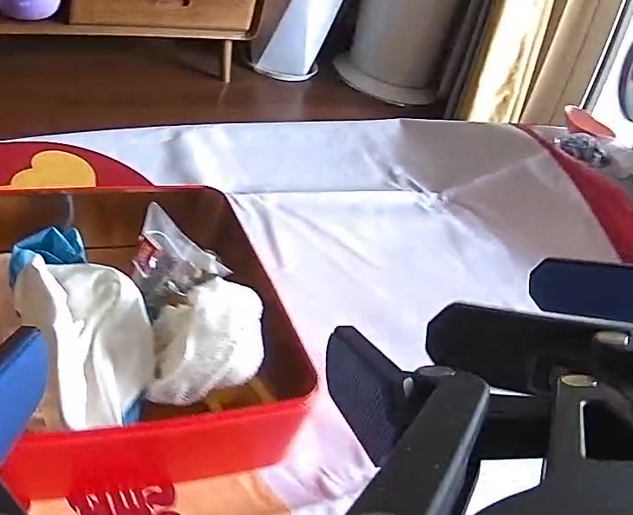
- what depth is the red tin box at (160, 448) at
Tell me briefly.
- It's 29.6cm away.
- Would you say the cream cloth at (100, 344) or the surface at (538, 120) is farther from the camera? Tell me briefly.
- The surface at (538, 120), I'd say.
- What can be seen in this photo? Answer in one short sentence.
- A red box holding white cloth items and a clear packet sits on a covered table, with black gripper fingers in front and furniture behind.
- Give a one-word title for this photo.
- Tabletop
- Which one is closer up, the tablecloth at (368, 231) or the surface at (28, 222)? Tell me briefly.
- The surface at (28, 222) is nearer the lens.
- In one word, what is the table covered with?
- Tablecloth
